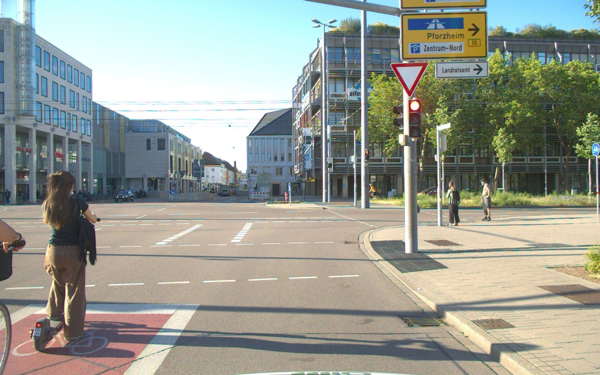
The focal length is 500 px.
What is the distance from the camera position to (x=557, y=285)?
23.7 ft

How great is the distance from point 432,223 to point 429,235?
5.26 metres

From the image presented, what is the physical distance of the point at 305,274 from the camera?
8.64 meters

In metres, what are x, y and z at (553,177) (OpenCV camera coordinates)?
(34.90, -0.96, 70.71)

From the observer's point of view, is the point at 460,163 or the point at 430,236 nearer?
the point at 430,236

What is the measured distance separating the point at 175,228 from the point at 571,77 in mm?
54621

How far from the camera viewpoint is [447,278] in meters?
8.05

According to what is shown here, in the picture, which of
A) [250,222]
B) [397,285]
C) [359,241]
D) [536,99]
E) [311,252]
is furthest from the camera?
[536,99]

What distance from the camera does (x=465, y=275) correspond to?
8306 mm

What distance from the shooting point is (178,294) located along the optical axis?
23.3ft

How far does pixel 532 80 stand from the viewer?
61473 mm

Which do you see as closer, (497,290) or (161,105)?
(497,290)

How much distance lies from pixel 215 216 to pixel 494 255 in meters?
15.8

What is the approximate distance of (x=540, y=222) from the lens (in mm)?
19058

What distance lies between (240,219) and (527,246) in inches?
514

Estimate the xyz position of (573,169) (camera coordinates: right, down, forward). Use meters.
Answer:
(37.27, -1.94, 69.96)

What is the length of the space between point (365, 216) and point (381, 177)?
52959 mm

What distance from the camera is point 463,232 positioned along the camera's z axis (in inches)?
594

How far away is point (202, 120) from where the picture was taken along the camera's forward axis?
33365 mm

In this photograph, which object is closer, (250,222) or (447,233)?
(447,233)

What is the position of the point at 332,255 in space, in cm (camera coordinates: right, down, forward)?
(60, 147, 1091)

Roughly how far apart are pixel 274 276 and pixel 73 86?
79746mm

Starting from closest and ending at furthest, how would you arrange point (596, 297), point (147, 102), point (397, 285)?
point (596, 297)
point (397, 285)
point (147, 102)
